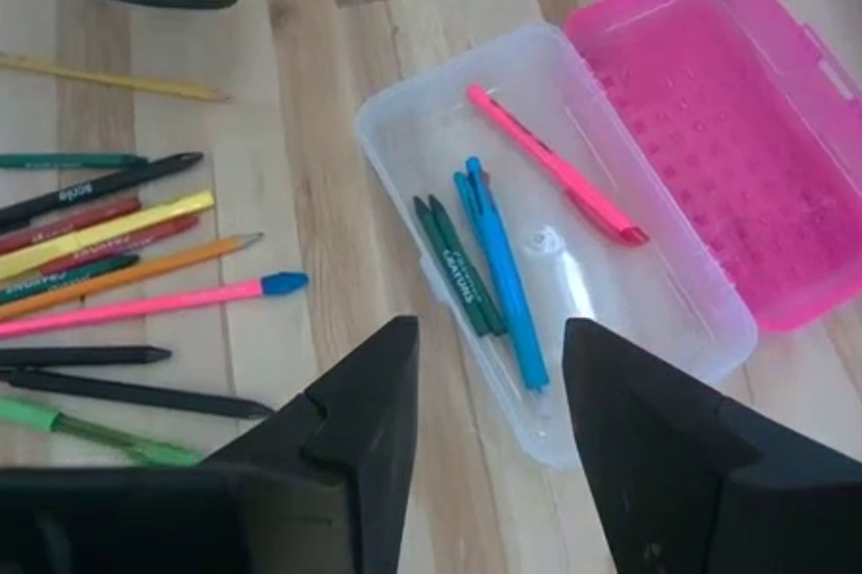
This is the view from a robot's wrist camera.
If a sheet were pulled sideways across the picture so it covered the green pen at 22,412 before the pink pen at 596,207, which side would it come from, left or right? left
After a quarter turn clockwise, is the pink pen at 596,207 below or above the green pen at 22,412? below
